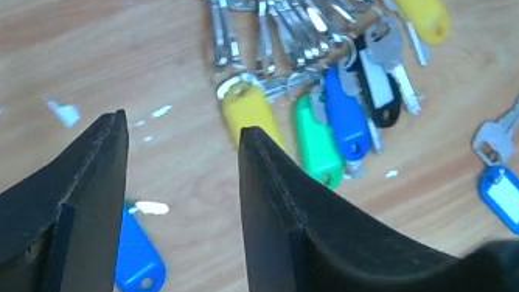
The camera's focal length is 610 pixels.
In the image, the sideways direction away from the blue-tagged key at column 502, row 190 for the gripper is left.
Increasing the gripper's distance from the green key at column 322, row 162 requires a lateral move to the left.
